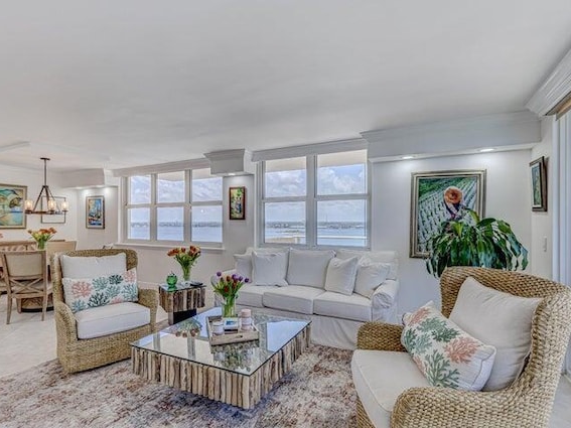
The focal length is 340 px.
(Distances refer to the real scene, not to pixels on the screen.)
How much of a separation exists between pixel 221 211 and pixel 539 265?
13.6ft

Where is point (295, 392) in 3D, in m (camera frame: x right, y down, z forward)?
(0.07, 1.31, 2.49)

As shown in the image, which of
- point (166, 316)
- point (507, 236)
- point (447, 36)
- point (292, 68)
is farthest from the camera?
point (166, 316)

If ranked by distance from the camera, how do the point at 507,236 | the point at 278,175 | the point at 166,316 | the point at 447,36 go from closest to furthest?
the point at 447,36 → the point at 507,236 → the point at 166,316 → the point at 278,175

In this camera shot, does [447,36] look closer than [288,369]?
Yes

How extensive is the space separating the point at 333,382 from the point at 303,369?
316mm

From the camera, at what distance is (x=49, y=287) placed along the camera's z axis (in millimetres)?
4309

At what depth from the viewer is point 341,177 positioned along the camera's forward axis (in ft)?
15.0

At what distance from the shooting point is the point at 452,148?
3.54 metres

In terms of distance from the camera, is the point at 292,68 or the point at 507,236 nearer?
the point at 292,68

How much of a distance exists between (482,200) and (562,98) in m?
1.41

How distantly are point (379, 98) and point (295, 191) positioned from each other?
2.23 metres

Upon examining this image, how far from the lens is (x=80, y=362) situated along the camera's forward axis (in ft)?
8.70

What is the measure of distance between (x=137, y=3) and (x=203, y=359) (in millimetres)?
1991

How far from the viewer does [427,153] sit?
12.0 ft

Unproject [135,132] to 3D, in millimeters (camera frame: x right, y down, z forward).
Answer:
(-1729, -938, 3805)

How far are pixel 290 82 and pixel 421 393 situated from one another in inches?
82.2

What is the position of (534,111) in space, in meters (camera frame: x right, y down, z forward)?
(2.11, -0.87, 2.94)

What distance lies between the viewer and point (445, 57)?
7.05 feet

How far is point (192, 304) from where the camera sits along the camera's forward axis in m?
3.57

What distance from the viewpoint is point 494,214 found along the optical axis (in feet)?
12.0

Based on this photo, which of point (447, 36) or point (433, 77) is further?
point (433, 77)

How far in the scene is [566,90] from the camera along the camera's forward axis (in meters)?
2.35
